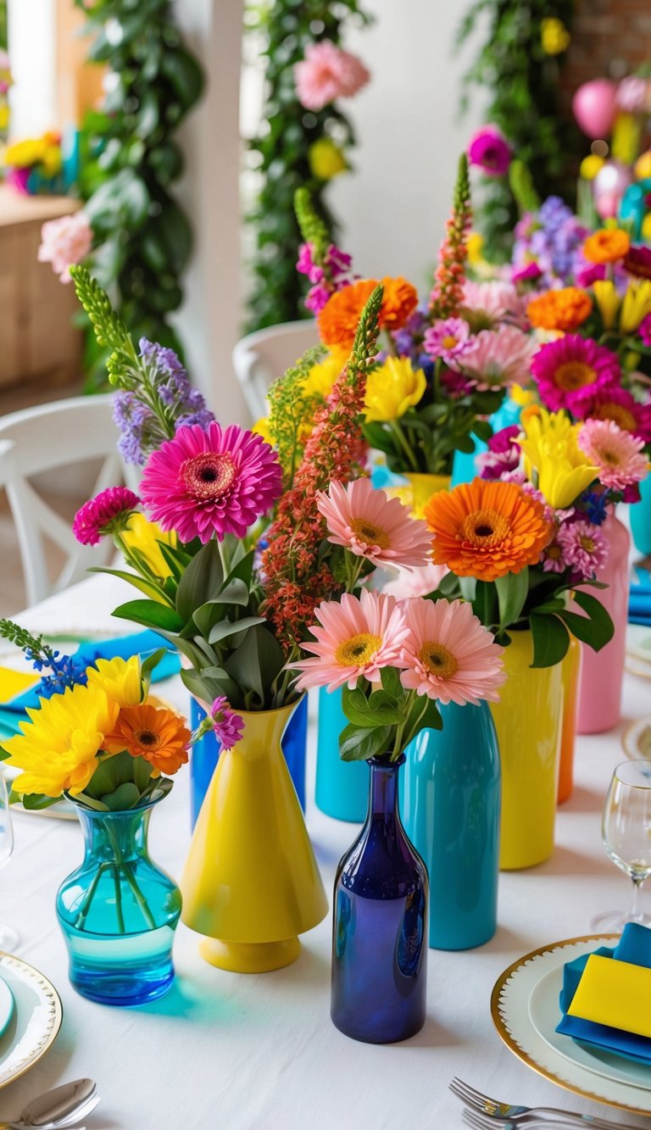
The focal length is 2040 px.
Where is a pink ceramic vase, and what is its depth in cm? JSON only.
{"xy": [614, 652], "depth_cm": 221.7}
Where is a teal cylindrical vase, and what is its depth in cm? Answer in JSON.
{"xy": [457, 824], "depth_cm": 177.5}
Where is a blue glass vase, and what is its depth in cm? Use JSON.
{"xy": [380, 923], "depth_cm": 163.1}
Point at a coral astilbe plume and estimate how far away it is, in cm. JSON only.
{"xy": [310, 479], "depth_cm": 164.2}
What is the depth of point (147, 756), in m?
1.584
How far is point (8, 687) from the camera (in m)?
2.174
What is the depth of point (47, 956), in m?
1.782
